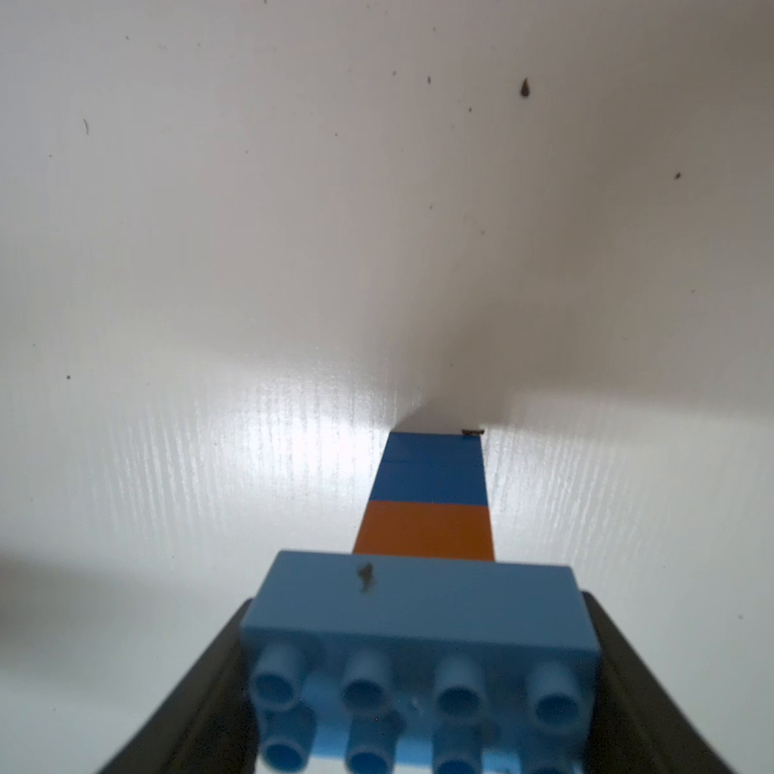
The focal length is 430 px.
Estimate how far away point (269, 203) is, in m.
0.129
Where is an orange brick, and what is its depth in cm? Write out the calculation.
Location: (431, 530)
Endpoints: (360, 526), (492, 533)
Apparent size = sqrt((492 - 360)**2 + (533 - 526)**2) = 132 px
Physical size ~ 3.1 cm
Distance = focal length * physical size / apparent size = 430 * 3.1 / 132 = 10.1 cm
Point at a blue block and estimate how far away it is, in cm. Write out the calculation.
Location: (423, 662)
Endpoints: (248, 659), (595, 672)
Apparent size = sqrt((595 - 248)**2 + (672 - 659)**2) = 347 px
Physical size ~ 5.9 cm
Distance = focal length * physical size / apparent size = 430 * 5.9 / 347 = 7.3 cm
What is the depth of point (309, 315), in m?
0.138
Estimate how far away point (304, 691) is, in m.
0.077
